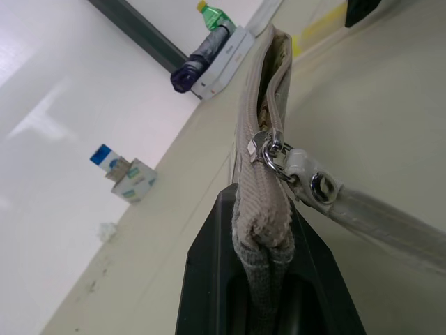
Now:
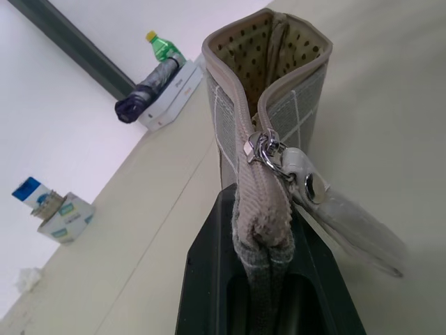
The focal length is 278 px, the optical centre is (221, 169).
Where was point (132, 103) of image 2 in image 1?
[186, 73]
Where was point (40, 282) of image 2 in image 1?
[115, 234]
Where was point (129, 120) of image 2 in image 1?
[183, 89]
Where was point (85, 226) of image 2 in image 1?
[149, 188]
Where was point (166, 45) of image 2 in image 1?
[217, 13]
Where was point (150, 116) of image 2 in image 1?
[203, 84]
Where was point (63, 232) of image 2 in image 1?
[132, 193]
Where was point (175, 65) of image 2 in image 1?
[226, 33]
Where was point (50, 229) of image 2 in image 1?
[121, 190]
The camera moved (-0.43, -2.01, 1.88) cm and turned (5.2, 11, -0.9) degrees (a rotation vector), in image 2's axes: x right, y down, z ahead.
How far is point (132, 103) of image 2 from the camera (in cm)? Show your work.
Match in image 1: (186, 73)
Lens distortion: small
With the camera's turn undone = (186, 73) rotated by (-5.2, -11, 0.9) degrees = (133, 96)
Parallax in y = 96 − 103 = -7 px, too small to triangulate
Depth ≈ 56.7 cm
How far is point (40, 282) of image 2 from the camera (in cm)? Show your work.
Match in image 1: (115, 234)
Lens distortion: small
With the camera's turn undone = (115, 234) rotated by (-5.2, -11, 0.9) degrees = (43, 267)
Parallax in y = 267 − 282 = -15 px
Pixels from centre = 267 − 169 = 98 px
Depth = (focal length × move down − pixels from centre × move ahead) / parallax = (278 × (-2.01) − 98 × 1.88) / (-15) = (-558.78 − 184.24) / (-15) = -743.02 / (-15) = 49.5 cm
